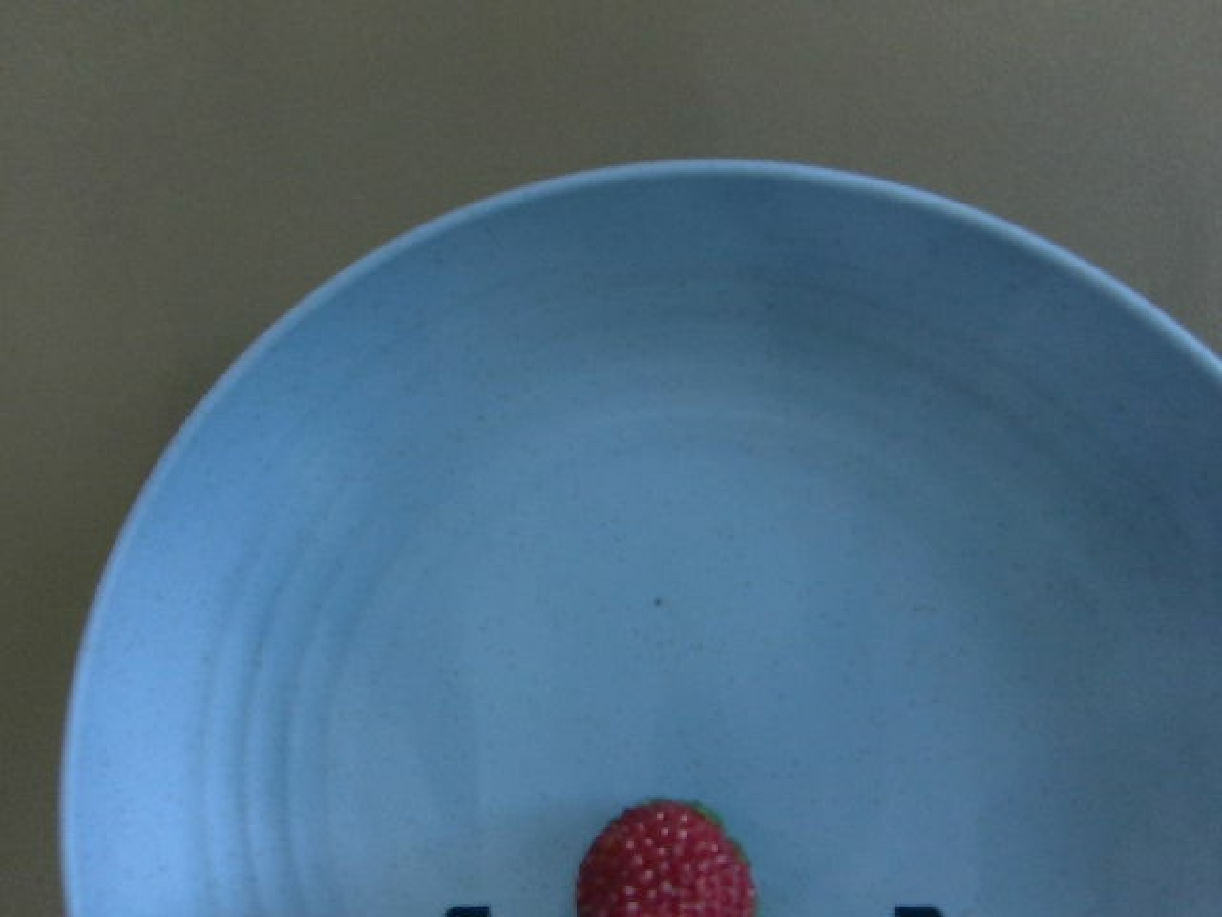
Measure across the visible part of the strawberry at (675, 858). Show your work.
Real size: about 3.0 cm
Edge pixels: (583, 858), (745, 858)
Size in the image = 745 - 583 = 162 px
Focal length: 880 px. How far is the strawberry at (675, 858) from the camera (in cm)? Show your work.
Distance from the camera = focal length * real size / size in the image = 880 * 3.0 / 162 = 16.3 cm
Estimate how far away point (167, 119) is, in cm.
19.4
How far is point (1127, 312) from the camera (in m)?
0.129
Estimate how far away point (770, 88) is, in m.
0.169
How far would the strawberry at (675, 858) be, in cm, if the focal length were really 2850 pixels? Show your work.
Distance from the camera = focal length * real size / size in the image = 2850 * 3.0 / 162 = 52.8 cm
